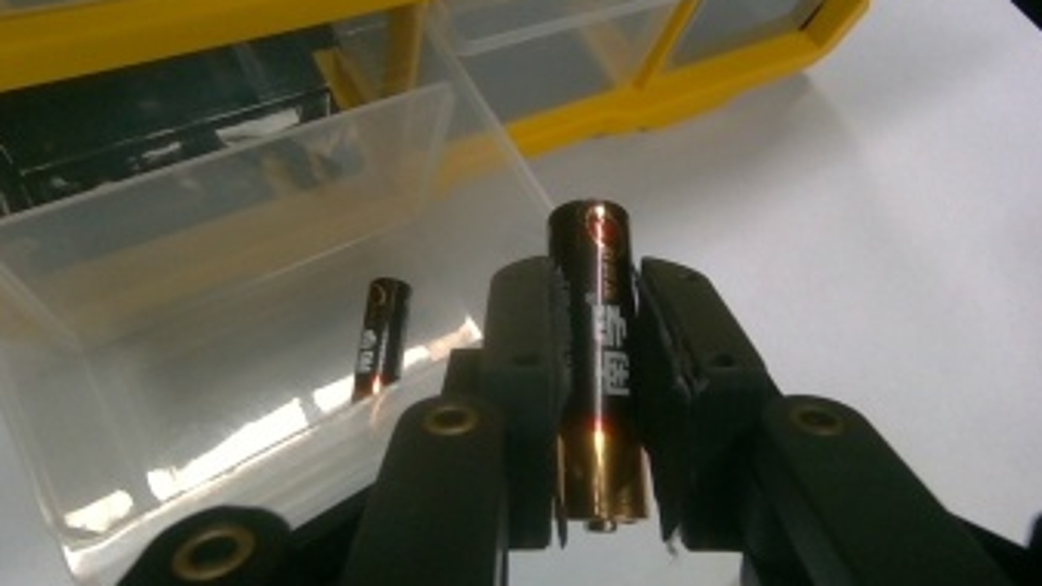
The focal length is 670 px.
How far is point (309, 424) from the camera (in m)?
0.228
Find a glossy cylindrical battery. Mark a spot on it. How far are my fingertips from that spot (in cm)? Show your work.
Where the fingertips would meet: at (587, 319), depth: about 11.4 cm
Glossy cylindrical battery: at (599, 451), depth: about 8.7 cm
Ahead = object depth - fingertip depth = 8.7 - 11.4 = -2.7 cm
Right of the fingertips: about -0.1 cm
Down from the fingertips: about 1.5 cm
Total distance = sqrt(ahead^2 + right^2 + down^2) = sqrt((-2.7)^2 + (-0.1)^2 + 1.5^2) = 3.1 cm
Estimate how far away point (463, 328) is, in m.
0.257
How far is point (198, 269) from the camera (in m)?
0.205
